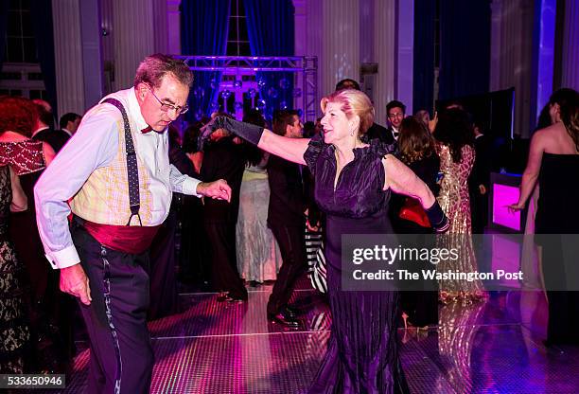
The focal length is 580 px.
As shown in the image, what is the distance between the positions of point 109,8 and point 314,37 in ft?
15.7

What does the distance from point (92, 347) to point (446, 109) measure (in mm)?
3648

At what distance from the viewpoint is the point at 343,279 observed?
2.68m

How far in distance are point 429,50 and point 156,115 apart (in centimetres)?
1240

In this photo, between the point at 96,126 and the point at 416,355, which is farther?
the point at 416,355

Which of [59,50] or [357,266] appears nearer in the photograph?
[357,266]

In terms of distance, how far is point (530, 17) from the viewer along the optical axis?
42.2 feet

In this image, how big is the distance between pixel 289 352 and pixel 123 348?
2.01 metres

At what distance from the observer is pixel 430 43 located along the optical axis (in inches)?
531

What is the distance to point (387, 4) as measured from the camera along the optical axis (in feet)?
34.0

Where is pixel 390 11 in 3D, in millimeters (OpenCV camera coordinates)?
(1805, -3314, 10367)

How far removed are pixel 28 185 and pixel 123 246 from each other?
1.79 metres

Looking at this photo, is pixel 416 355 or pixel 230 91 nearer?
pixel 416 355

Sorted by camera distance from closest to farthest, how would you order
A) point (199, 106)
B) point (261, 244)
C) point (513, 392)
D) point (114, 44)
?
1. point (513, 392)
2. point (261, 244)
3. point (114, 44)
4. point (199, 106)

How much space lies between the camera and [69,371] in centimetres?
359

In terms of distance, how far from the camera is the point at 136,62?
1135 cm

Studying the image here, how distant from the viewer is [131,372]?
2.07 metres

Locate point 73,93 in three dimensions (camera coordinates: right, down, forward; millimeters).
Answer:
(-3407, -1632, 9117)

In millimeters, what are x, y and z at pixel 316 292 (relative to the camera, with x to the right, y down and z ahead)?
(257, 906, 5512)

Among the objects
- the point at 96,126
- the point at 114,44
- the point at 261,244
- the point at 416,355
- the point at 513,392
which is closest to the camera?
the point at 96,126

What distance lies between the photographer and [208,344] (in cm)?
411

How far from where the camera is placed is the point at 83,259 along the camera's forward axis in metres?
2.07

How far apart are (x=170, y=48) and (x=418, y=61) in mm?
5896
